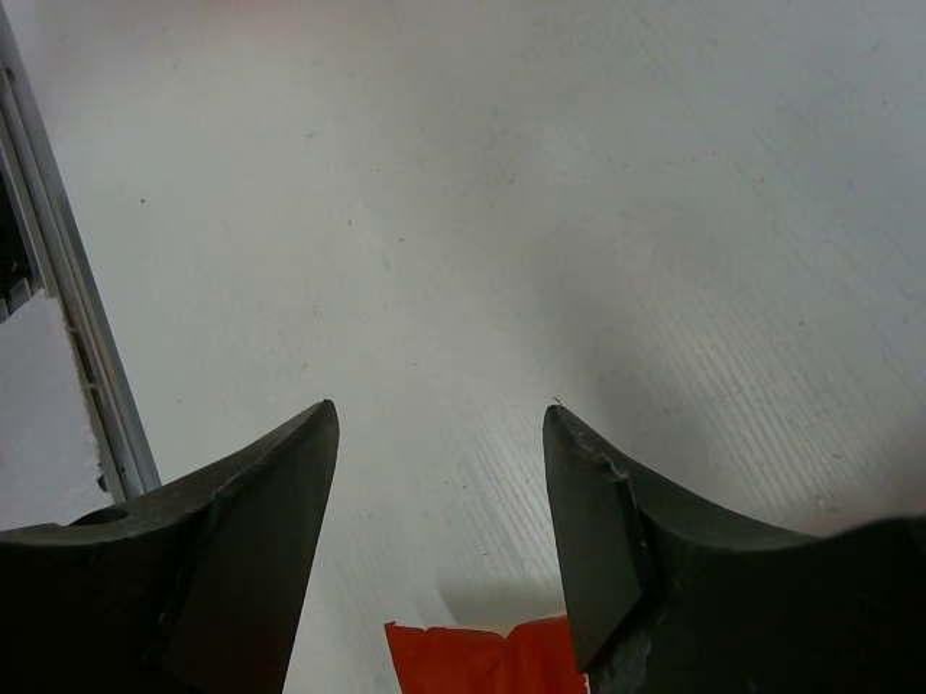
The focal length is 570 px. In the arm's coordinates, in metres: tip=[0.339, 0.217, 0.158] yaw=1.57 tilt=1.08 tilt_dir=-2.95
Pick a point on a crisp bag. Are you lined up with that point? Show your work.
Crisp bag: at (439, 661)
Going straight down, the gripper lands at: (549, 431)
Gap right in the image: about -0.037 m
Gap up in the image: about -0.095 m
Image right, in the arm's axes = (cos(yaw), sin(yaw)) = (cos(1.57), sin(1.57)) = (0.001, 1.000)
Image up, in the arm's axes = (-sin(yaw), cos(yaw)) = (-1.000, 0.001)
Move = gap right * image right + gap up * image up = -0.037 * (0.001, 1.000) + (-0.095) * (-1.000, 0.001) = (0.095, -0.037) m
New position = tip + move = (0.339, 0.217) + (0.095, -0.037) = (0.434, 0.180) m
Distance to move = sqrt(0.095^2 + (-0.037)^2) = 0.102 m
Lined up (within 0.02 m)? 0.102 >= 0.02, so no
